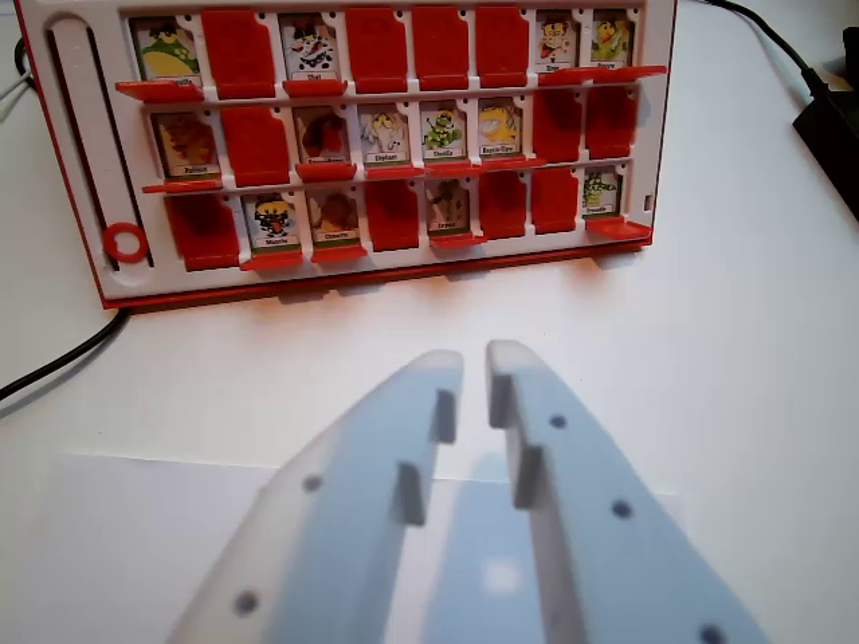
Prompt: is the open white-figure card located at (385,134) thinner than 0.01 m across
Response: no

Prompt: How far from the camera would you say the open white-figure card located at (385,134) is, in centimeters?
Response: The camera is 24.2 cm from the open white-figure card located at (385,134).

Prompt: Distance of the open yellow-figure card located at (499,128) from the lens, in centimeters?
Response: Around 25.2 cm.

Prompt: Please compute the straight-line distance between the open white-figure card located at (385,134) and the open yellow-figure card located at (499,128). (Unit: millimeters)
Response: Looks like 62 mm.

